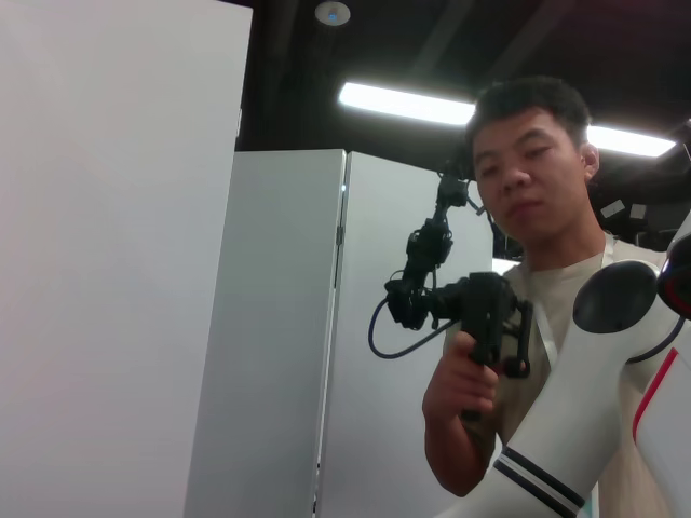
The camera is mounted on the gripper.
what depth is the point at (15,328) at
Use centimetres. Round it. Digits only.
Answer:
77
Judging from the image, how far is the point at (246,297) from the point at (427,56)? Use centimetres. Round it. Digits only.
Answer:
292
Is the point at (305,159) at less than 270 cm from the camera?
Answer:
yes
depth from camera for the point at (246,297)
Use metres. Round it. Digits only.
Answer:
1.43
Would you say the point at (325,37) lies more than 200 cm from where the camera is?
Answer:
yes
